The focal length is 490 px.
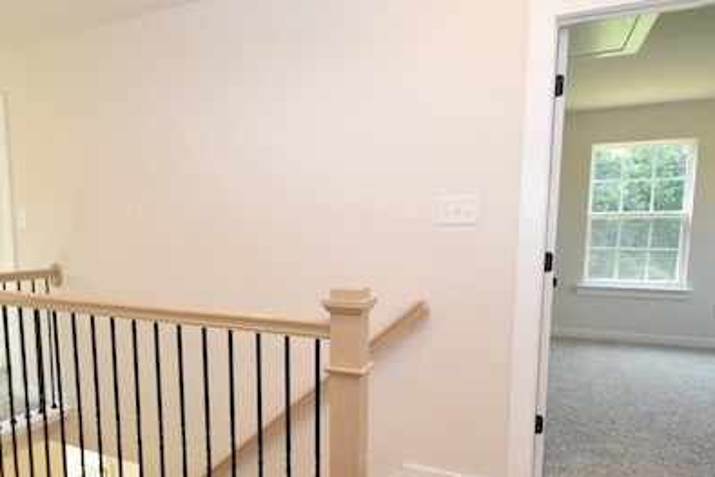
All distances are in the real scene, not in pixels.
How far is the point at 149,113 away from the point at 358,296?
211cm

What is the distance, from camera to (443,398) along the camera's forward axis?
223cm

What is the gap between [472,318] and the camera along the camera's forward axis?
7.17 ft

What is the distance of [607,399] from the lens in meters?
3.56

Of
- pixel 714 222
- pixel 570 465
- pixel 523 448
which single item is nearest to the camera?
pixel 523 448

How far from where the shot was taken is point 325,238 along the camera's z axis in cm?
242

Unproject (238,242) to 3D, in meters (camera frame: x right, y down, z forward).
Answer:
(-0.66, 0.02, 2.60)

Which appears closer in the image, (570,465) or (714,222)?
(570,465)

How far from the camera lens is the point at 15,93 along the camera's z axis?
313cm

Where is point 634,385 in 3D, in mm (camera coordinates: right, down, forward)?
(2014, 1109, 3930)

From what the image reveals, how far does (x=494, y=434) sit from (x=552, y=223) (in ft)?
3.02

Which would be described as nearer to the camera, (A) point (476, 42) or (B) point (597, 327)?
(A) point (476, 42)

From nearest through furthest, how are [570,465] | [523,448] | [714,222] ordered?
[523,448], [570,465], [714,222]

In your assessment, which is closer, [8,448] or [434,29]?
[434,29]

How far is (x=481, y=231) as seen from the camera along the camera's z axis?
217 cm

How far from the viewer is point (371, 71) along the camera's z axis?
2.32 m

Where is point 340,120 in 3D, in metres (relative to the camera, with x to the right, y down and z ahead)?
(-0.10, -0.55, 2.38)

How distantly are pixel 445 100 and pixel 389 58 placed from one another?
33 centimetres

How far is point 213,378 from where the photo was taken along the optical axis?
9.01 feet

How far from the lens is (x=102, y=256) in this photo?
9.68ft

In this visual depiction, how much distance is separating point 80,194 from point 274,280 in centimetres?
152

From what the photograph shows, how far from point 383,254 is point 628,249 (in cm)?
422

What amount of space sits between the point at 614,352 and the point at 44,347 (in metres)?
4.93
